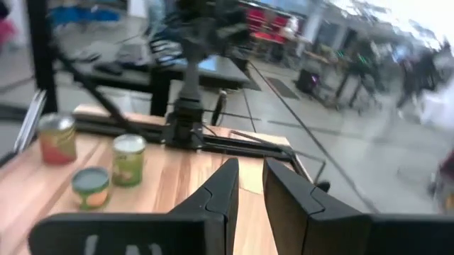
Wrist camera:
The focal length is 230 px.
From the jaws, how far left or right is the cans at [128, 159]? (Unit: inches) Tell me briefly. Maybe 8.7 in left.
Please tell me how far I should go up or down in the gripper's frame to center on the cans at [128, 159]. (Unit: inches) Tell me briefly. It's 6.8 in down in the gripper's frame.
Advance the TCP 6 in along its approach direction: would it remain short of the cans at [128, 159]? yes
